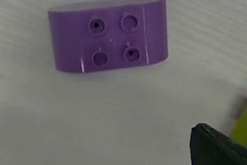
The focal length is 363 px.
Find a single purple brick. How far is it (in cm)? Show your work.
Position in the image: (108, 34)
Endpoints: (52, 41), (167, 29)
Size in the image = √((167 - 52)² + (41 - 29)²) = 116 px
Actual size ≈ 5.9 cm
Distance = focal length × actual size / size in the image = 363 × 5.9 / 116 = 18.5 cm
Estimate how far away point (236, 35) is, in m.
0.23
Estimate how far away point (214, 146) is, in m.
0.12
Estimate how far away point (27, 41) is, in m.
0.21
